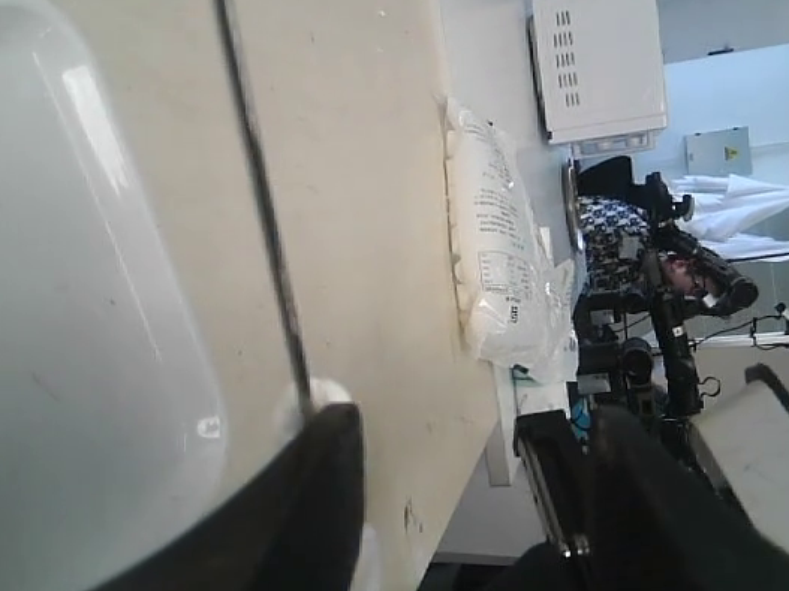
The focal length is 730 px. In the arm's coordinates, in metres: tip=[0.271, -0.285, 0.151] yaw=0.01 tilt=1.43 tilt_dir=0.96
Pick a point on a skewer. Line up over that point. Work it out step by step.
Skewer: at (256, 175)
Spot straight below the gripper: left of the picture
Offset right in the picture ~ 0.146 m
Offset up in the picture ~ 0.203 m
Picture right, in the arm's axes = (cos(yaw), sin(yaw)) = (cos(0.01), sin(0.01)) = (1.000, 0.010)
Picture up, in the arm's axes = (-sin(yaw), cos(yaw)) = (-0.010, 1.000)
Move = offset right * picture right + offset up * picture up = 0.146 * (1.000, 0.010) + 0.203 * (-0.010, 1.000) = (0.144, 0.204) m
New position = tip + move = (0.271, -0.285) + (0.144, 0.204) = (0.415, -0.081) m
Distance to move = sqrt(0.144**2 + 0.204**2) = 0.250 m
Lined up already (within 0.02 m)? 0.250 >= 0.02, so no
